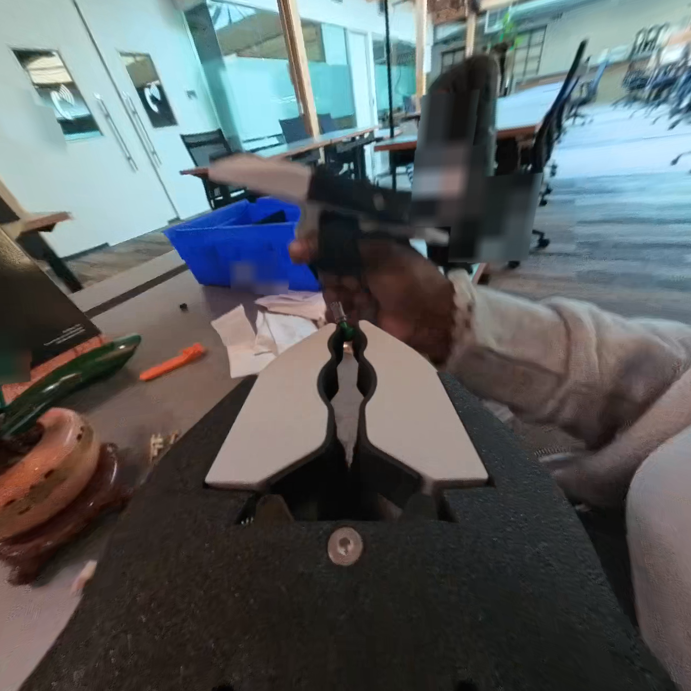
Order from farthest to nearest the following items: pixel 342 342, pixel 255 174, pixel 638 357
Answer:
pixel 638 357 > pixel 255 174 > pixel 342 342

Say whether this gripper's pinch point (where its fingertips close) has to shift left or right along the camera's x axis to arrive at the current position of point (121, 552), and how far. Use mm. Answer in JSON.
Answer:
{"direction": "left", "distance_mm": 41}

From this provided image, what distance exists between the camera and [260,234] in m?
0.41

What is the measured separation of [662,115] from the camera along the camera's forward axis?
4.44 meters

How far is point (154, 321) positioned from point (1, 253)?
7.44 inches

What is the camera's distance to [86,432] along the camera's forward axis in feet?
0.65

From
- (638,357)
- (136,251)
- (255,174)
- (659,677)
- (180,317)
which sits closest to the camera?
(659,677)

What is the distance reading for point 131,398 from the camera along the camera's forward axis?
317 mm

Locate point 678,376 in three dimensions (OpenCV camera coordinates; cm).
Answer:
(21.1, 2.0, 18.3)

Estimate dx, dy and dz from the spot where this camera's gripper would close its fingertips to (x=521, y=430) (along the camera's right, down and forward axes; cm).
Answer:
(15.1, 8.2, 10.5)

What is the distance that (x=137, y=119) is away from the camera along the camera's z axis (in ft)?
12.88

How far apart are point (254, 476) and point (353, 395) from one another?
0.21m

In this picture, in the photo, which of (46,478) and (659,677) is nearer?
(659,677)

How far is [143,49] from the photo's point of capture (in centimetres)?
381.7

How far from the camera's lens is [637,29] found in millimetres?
4384

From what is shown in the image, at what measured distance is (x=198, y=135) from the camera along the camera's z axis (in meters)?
2.67

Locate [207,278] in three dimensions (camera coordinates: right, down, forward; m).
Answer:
(-0.253, -0.123, 0.529)

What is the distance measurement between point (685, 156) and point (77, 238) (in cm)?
705.0

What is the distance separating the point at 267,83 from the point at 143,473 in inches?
257.59

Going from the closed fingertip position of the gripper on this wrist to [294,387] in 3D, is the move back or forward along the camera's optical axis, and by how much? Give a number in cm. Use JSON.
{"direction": "back", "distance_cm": 5.5}

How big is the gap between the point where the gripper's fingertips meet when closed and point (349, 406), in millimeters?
132

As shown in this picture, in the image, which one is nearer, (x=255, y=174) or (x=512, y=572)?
(x=512, y=572)

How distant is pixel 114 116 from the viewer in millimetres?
3727

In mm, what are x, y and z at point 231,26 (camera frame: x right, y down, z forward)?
(-1643, -4617, 4196)

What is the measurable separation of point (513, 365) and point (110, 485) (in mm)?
297

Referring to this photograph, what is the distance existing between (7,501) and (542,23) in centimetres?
800.7
